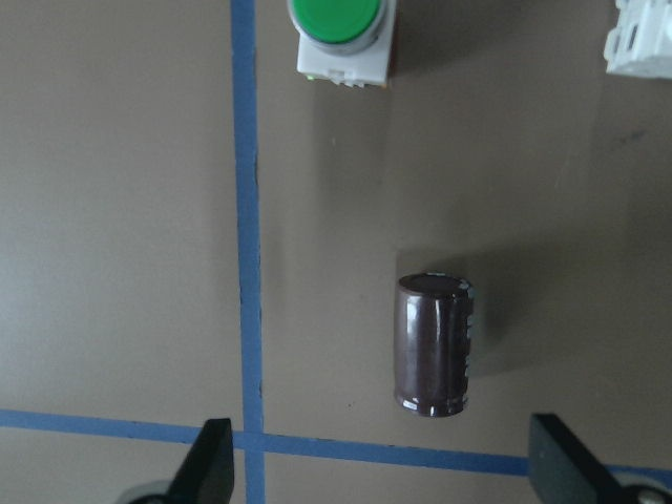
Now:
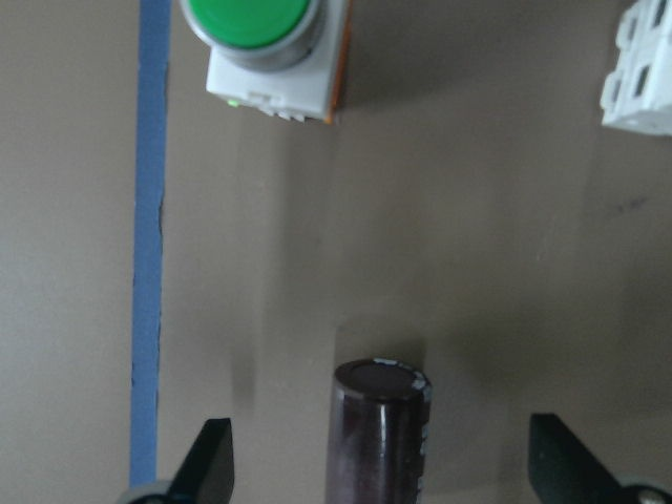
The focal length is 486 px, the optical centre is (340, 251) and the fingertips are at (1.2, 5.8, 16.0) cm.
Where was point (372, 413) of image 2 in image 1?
[429, 306]
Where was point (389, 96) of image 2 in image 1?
[431, 62]
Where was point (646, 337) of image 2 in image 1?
[646, 244]
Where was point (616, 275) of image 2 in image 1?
[621, 195]
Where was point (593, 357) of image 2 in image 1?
[603, 261]
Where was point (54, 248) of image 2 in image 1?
[175, 200]
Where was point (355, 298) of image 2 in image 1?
[410, 226]
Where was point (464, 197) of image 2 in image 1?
[495, 140]
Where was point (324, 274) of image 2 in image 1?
[385, 208]
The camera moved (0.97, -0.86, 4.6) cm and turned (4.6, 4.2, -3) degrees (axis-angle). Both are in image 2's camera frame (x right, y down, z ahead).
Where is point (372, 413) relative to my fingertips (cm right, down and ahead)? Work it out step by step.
Match in image 1: (429, 306)
Lens distortion: small
Without the rotation = (429, 306) rotated by (-4.6, -4.2, 3) degrees = (389, 349)
Parallax in y = 349 − 413 = -64 px
Pixels from centre = 349 − 251 = 98 px
Depth = (focal length × move down − pixels from centre × move ahead) ÷ parallax = (486 × (-0.86) − 98 × 4.6) ÷ (-64) = (-417.96 − 450.8) ÷ (-64) = -868.76 ÷ (-64) = 13.6 cm
Right of the camera = (x − centre x) × depth ÷ focal length = (372 − 340) × 13.6 ÷ 486 = 0.9 cm
Down from the camera = (y − centre y) × depth ÷ focal length = (413 − 251) × 13.6 ÷ 486 = 4.5 cm
Offset = (right, down, depth) − fingertips = (0.9, 4.5, 13.6) − (1.2, 5.8, 16.0) = (-0.3, -1.3, -2.4) cm
Between the fingers? maybe
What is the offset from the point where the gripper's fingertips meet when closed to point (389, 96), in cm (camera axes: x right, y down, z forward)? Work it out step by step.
Match in image 1: (431, 62)
Lens distortion: small, but there's too little parallax to triangulate reliably
Depth by eye ≈ 15.1 cm
Right of the camera = (x − centre x) × depth ÷ focal length = (389 − 340) × 15.1 ÷ 486 = 1.5 cm
Down from the camera = (y − centre y) × depth ÷ focal length = (96 − 251) × 15.1 ÷ 486 = -4.8 cm
Offset = (right, down, depth) − fingertips = (1.5, -4.8, 15.1) − (1.2, 5.8, 16.0) = (0.3, -10.6, -0.9) cm
Between the fingers? no
